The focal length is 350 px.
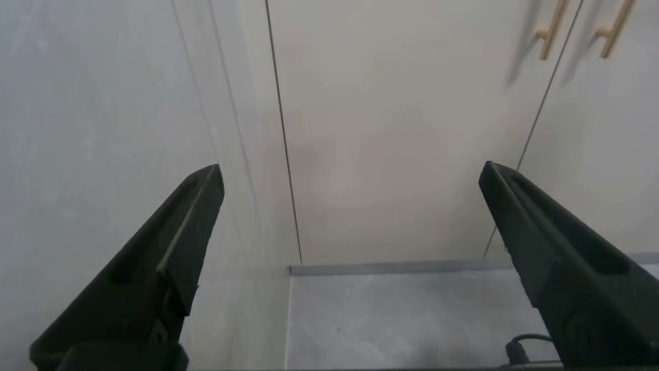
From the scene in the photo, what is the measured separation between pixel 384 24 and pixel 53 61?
0.385 m

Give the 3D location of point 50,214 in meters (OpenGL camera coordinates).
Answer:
(-0.116, -0.012, -0.144)

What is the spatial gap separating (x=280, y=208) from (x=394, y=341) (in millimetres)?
377

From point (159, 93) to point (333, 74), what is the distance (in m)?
0.298

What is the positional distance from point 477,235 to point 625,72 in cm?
36.6

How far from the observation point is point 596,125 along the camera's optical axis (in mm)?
558

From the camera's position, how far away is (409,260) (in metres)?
0.767

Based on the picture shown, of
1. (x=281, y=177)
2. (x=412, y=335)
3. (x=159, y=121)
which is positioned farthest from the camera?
(x=412, y=335)

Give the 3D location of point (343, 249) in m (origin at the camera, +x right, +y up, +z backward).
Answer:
(0.030, -0.133, -0.733)

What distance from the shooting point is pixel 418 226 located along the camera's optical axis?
0.698 meters

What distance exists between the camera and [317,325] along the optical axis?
0.755 metres

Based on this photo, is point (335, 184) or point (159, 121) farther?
point (335, 184)

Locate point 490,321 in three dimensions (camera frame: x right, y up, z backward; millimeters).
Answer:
(355, -299, -763)

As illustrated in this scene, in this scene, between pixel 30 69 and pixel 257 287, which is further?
pixel 257 287

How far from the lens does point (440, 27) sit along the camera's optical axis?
0.452 meters

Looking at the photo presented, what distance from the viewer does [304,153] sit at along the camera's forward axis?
0.568 metres

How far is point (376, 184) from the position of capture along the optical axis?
62.0 cm

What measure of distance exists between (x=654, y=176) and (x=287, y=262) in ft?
2.336

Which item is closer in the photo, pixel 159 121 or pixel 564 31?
pixel 159 121

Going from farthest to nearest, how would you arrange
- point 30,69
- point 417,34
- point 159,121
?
point 417,34, point 159,121, point 30,69

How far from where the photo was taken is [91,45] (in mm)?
165

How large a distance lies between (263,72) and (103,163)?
1.089 feet

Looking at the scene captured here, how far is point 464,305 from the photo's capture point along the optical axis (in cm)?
79.3
